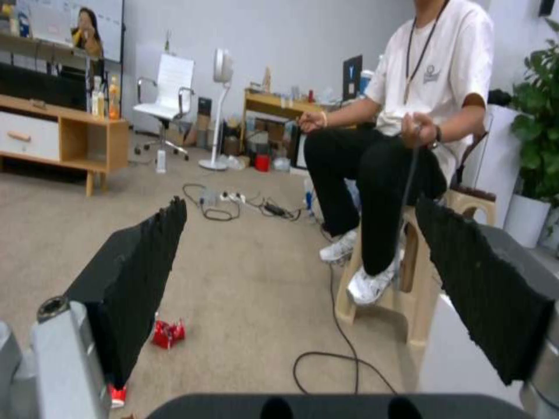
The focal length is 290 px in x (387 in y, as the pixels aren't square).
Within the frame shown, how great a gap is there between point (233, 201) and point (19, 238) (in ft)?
4.447

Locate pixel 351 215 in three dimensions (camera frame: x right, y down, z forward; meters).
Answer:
(0.346, 0.017, 1.356)

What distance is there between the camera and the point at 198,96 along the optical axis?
4.585 meters

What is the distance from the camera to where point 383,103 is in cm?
133.1

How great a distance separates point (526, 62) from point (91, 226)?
4046 millimetres

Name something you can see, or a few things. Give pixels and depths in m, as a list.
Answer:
- can (167, 333): 0.899 m

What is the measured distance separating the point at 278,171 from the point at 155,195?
199.5cm

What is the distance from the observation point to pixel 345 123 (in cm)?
135.7

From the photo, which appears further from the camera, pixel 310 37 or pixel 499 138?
pixel 310 37

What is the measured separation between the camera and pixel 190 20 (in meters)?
4.414

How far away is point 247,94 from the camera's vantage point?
389.2cm

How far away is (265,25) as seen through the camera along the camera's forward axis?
457.2cm

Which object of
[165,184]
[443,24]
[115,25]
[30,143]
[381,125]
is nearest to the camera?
[443,24]

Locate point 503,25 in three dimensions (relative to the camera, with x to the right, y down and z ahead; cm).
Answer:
(253.0, -157.4, 317.0)

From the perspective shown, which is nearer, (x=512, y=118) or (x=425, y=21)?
(x=425, y=21)

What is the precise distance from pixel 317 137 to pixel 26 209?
62.14 inches

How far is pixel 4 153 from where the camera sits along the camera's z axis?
5.665ft

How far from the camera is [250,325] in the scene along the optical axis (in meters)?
1.083
